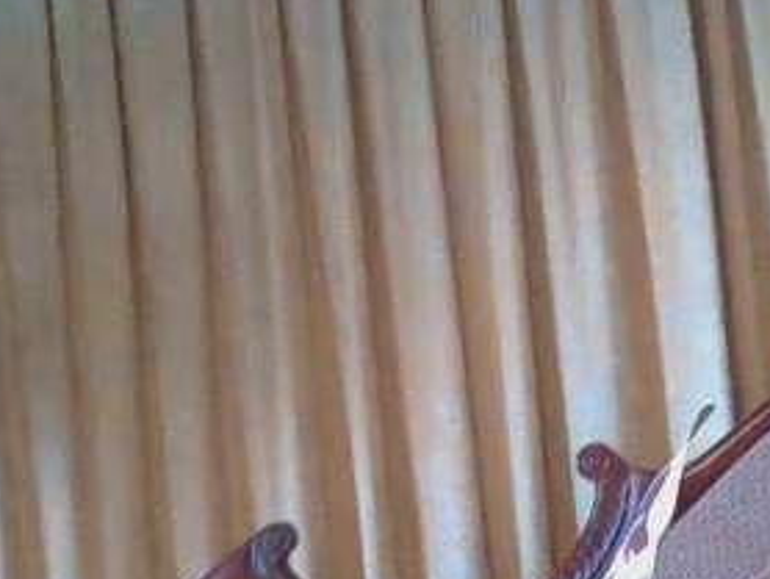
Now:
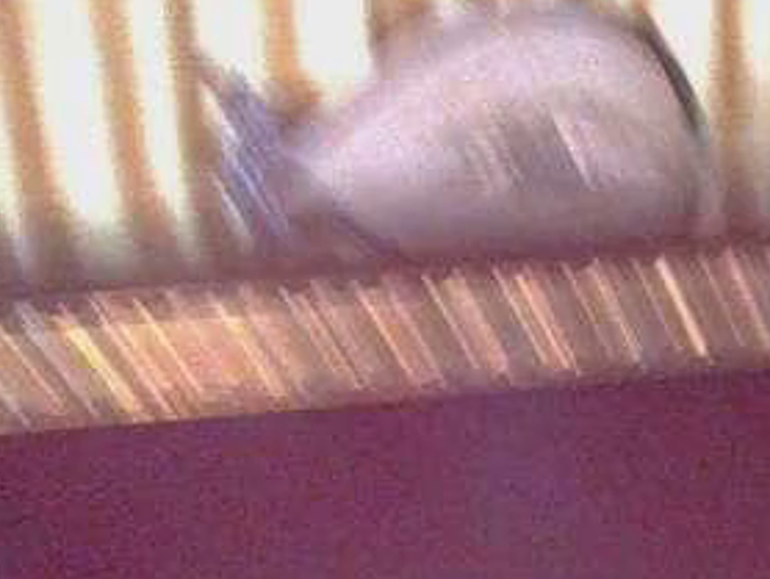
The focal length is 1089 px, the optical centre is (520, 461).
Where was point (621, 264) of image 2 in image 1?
out of view
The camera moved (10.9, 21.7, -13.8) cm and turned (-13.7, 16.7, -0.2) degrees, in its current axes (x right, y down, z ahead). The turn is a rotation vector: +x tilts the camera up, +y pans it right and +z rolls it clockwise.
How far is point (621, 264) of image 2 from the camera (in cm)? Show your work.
Same point in image 1: out of view, so can't triangulate
Depth: about 47.3 cm
